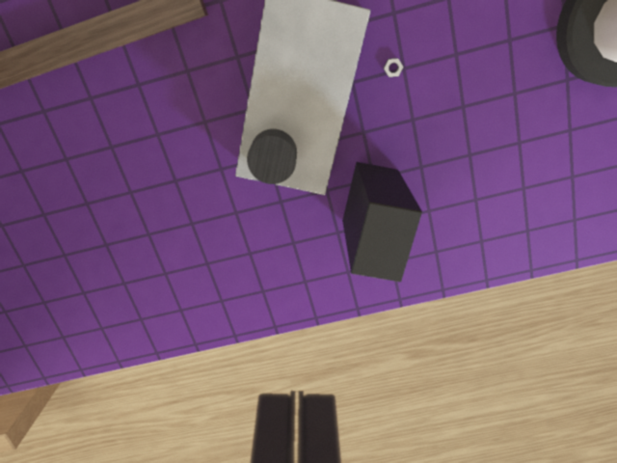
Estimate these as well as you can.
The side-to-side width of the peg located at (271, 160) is 36 mm.
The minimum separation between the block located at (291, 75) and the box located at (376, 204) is 24 mm.
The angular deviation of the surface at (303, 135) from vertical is 90°.
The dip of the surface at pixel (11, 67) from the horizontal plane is 0°.
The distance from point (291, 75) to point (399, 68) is 91 mm.
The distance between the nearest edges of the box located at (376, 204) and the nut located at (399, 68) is 74 mm.
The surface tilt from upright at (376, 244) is 90°.
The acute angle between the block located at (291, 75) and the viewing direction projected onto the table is 12°.
